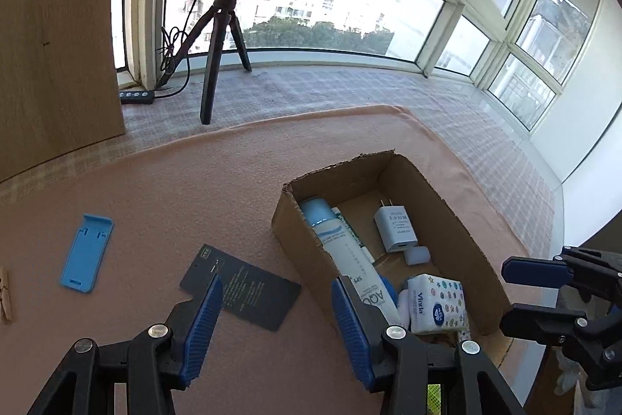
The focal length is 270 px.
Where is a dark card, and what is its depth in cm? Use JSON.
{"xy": [242, 291], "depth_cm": 22.7}
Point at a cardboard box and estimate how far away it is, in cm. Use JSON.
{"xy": [466, 243], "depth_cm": 24.5}
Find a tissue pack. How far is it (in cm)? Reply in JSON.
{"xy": [436, 304], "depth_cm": 20.0}
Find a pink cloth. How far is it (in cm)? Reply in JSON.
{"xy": [146, 200], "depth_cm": 25.9}
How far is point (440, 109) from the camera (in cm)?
61.9
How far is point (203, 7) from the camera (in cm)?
30.4
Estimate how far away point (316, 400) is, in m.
0.181
